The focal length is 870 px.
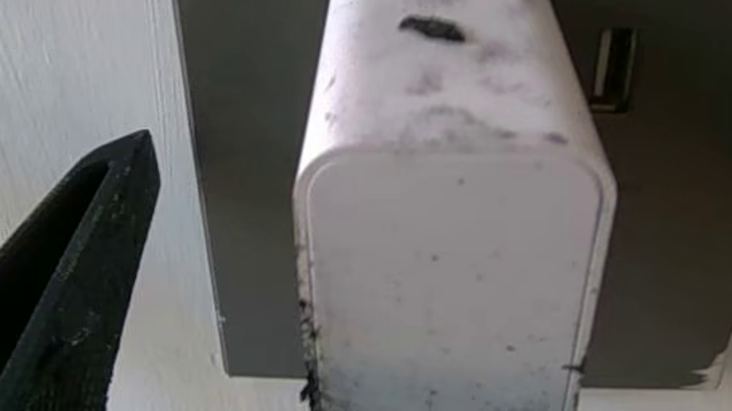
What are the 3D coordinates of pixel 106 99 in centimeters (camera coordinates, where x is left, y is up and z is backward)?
(4.4, 1.8, -15.0)

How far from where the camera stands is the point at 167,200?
0.159 metres

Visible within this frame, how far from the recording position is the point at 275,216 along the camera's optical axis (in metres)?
0.144

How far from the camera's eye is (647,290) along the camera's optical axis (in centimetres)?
14.9

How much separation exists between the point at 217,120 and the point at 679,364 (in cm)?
9.5

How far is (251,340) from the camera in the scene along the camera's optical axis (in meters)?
0.159

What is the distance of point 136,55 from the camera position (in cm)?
14.5

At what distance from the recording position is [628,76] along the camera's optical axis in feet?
0.416

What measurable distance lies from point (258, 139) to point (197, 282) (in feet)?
0.146

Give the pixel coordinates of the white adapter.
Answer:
(454, 267)

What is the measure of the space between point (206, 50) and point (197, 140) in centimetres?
1.6

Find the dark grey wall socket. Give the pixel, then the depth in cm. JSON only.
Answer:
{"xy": [721, 108], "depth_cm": 12.8}

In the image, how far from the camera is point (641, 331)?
6.06 inches

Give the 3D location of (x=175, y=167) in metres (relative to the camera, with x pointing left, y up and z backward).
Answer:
(0.033, 0.007, -0.155)

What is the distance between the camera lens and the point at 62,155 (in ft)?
0.516
